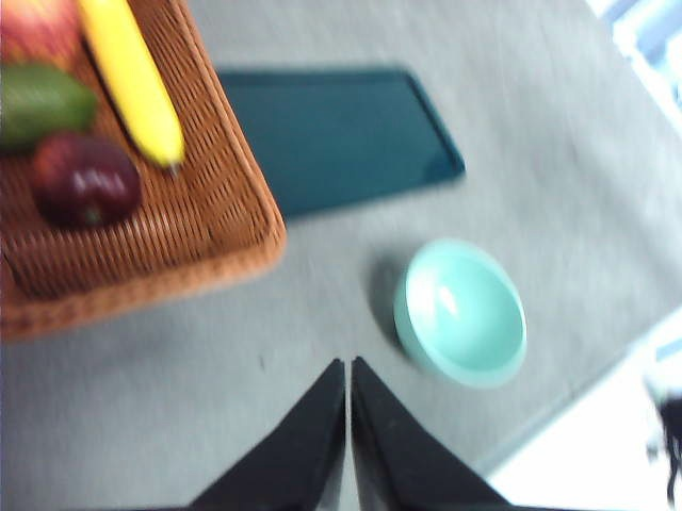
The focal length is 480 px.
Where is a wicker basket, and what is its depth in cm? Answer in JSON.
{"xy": [207, 226], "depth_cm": 37.5}
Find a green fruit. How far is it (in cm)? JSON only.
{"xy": [46, 101], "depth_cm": 30.6}
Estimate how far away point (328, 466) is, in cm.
9.0
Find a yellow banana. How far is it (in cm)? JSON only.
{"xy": [117, 45], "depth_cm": 35.5}
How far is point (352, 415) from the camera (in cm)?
11.2
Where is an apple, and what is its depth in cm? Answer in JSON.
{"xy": [38, 29], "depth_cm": 31.6}
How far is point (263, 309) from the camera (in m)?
0.38
